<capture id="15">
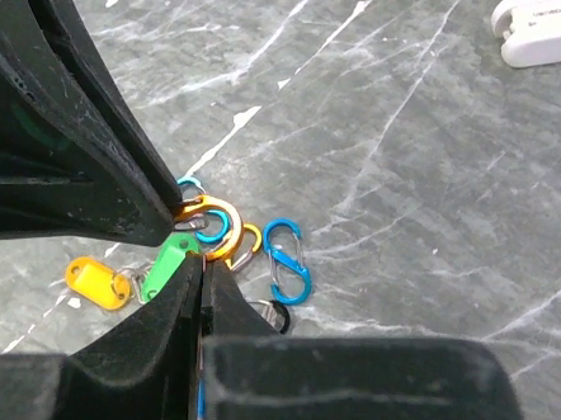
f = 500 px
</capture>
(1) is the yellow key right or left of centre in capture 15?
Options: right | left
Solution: left
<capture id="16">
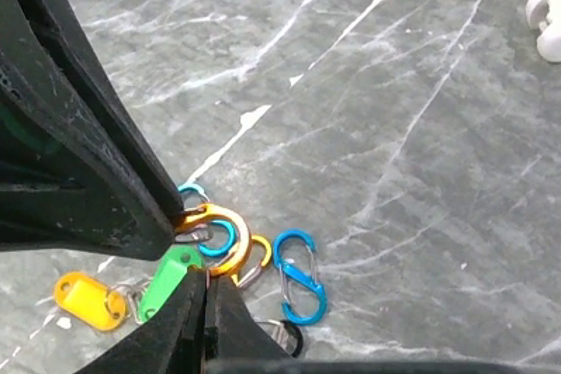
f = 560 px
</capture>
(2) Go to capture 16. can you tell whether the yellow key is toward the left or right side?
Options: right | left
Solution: left
